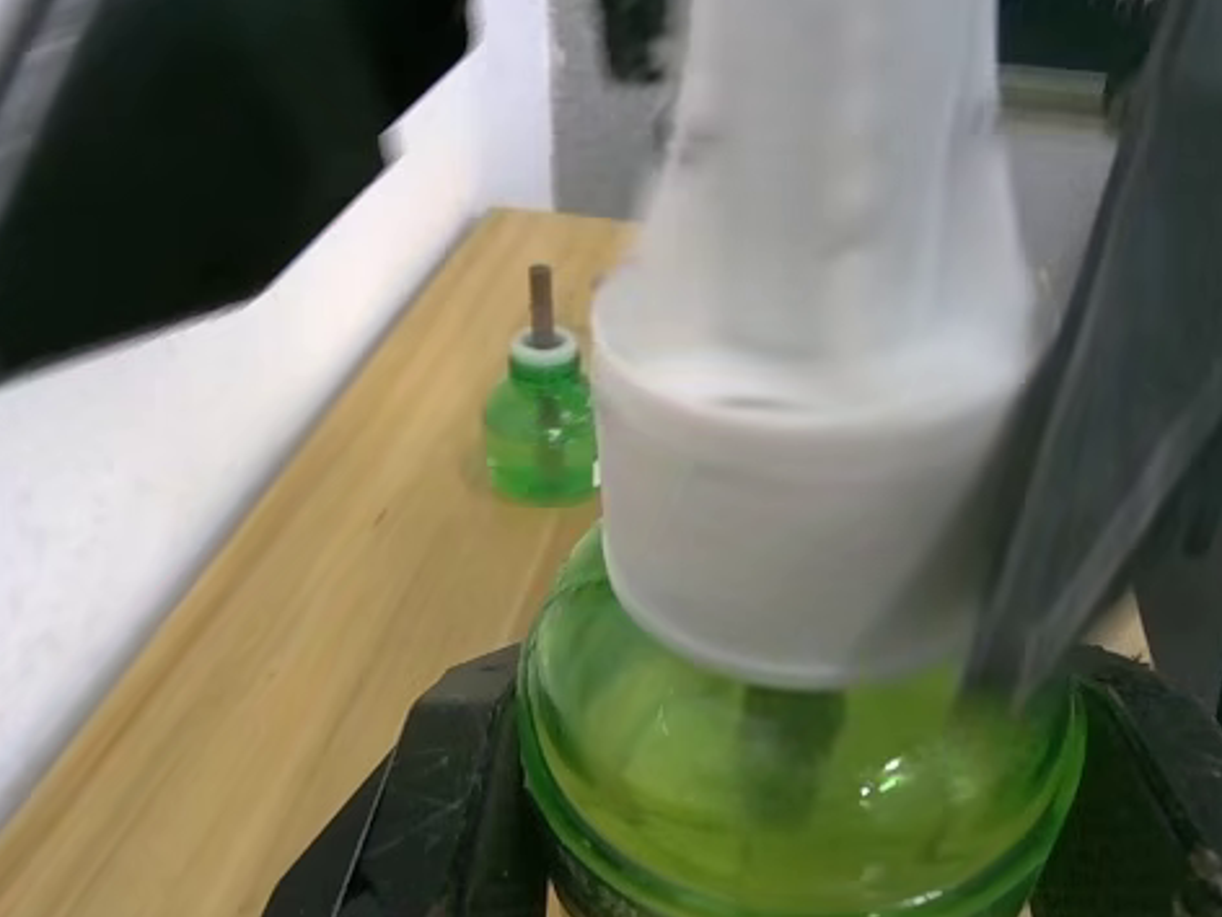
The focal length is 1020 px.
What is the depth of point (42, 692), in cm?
25.6
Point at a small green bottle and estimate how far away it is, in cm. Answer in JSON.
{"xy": [534, 423], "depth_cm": 33.6}
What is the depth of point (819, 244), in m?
0.051
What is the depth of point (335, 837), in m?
0.066
